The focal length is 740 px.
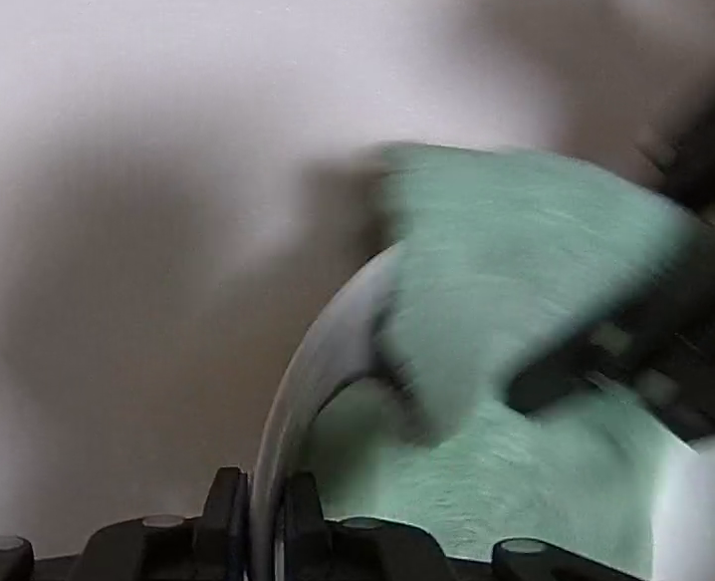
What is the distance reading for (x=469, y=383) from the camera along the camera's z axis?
0.540 ft

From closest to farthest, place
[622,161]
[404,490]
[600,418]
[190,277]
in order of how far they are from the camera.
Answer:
[404,490] < [600,418] < [190,277] < [622,161]

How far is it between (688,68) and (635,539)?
11.14 inches

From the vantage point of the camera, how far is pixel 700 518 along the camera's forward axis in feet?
0.613

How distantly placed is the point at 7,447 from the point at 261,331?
3.29 inches

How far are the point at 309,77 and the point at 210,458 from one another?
15.2 centimetres

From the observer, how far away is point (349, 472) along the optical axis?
0.160 meters

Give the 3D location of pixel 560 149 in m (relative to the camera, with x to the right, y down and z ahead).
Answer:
(0.085, -0.059, 0.299)

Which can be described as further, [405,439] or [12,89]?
[12,89]

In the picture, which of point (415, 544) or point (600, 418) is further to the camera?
point (600, 418)

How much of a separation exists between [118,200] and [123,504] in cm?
9.9

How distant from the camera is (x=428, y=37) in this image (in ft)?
1.010

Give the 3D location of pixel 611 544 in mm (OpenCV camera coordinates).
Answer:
(67, 64, 176)

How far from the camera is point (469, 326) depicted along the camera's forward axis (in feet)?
0.537

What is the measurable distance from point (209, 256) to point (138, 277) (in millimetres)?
24

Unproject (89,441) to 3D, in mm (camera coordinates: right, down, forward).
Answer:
(-75, 42, 194)

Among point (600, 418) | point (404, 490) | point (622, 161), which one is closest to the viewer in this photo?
point (404, 490)

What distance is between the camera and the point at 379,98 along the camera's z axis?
0.927ft

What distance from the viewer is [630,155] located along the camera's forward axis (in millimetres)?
312

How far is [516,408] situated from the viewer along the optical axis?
17.5 cm

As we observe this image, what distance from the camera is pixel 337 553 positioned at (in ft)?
0.346

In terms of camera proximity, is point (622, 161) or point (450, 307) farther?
point (622, 161)

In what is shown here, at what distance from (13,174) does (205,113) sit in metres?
0.072
